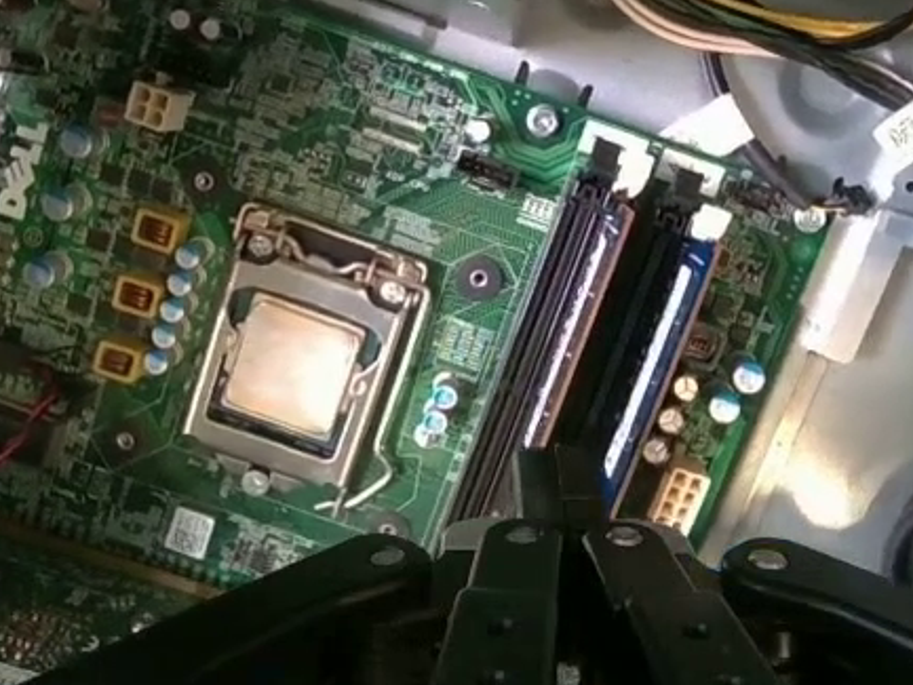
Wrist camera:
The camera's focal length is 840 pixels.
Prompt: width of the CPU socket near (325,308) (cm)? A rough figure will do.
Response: 5 cm

